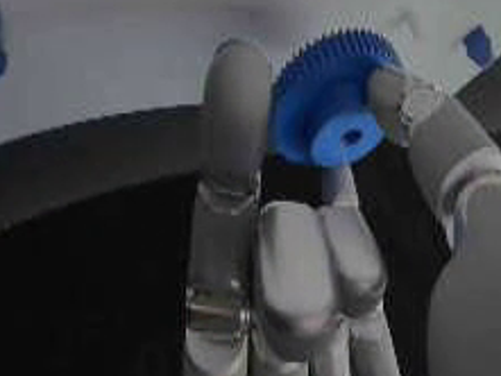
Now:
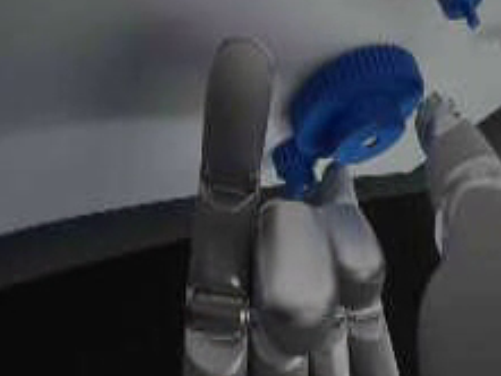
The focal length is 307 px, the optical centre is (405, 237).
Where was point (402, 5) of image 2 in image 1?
out of view
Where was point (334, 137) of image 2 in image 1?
moved
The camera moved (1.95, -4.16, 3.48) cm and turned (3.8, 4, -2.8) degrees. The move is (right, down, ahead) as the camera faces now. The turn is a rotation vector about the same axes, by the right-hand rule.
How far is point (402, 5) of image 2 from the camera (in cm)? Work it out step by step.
Match in image 1: out of view, so can't triangulate
Estimated depth: about 8.8 cm
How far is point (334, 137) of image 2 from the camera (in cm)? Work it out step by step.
Match in image 1: it moved, so can't triangulate
Estimated depth: about 11.2 cm
